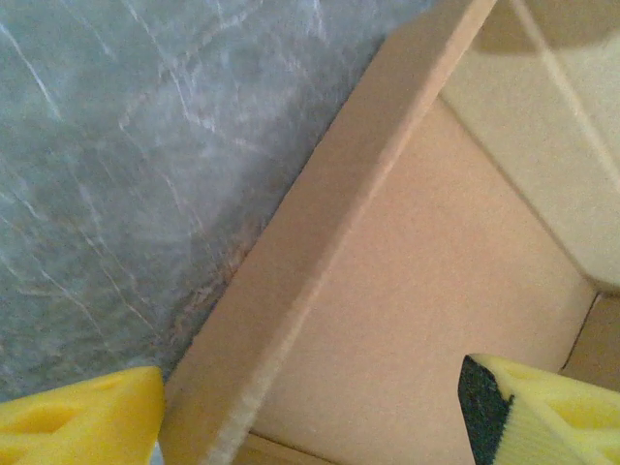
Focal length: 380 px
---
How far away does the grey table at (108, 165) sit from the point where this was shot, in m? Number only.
0.096

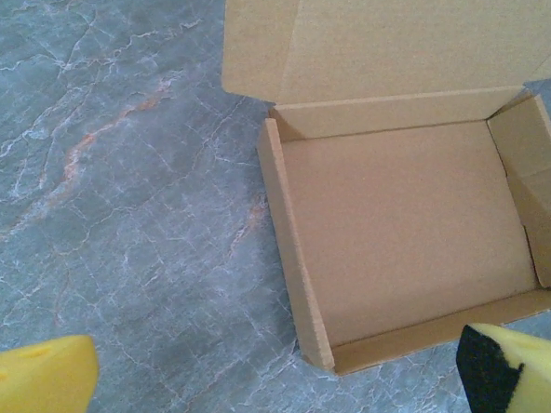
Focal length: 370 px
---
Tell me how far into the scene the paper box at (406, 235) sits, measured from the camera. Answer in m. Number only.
0.258

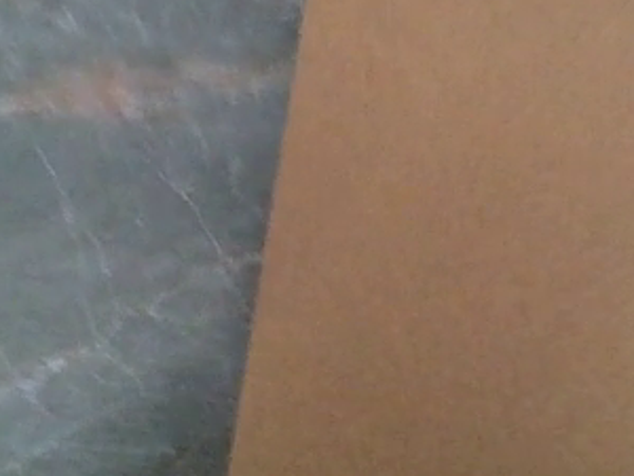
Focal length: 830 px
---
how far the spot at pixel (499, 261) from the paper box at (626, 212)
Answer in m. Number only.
0.019

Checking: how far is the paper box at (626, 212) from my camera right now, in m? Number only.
0.110

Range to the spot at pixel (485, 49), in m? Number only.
0.116

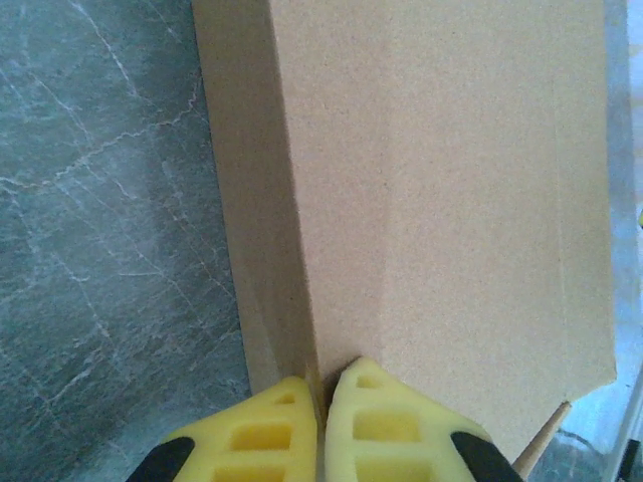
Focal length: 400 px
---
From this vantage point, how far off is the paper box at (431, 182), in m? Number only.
0.109

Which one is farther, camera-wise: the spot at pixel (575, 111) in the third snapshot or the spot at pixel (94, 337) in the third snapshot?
spot at pixel (94, 337) in the third snapshot

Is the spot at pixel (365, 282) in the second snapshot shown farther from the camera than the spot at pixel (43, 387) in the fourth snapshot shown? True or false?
True.

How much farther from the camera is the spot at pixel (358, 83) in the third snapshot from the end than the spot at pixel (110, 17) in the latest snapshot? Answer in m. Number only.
0.126

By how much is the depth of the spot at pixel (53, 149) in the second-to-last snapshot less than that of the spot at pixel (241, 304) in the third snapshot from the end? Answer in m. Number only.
0.064

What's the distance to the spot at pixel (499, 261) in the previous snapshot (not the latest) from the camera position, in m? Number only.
0.109

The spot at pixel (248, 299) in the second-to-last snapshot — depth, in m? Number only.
0.154

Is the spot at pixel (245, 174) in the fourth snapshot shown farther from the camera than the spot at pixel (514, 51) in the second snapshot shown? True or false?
False.

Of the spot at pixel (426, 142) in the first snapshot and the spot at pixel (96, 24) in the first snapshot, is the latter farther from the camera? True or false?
False.

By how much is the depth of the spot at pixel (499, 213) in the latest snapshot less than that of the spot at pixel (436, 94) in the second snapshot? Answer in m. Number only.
0.114

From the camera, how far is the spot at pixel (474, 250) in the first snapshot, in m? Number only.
0.165

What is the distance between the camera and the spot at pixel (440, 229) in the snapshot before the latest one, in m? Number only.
0.111

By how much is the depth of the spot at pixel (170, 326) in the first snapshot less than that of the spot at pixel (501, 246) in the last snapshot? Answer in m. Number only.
0.026

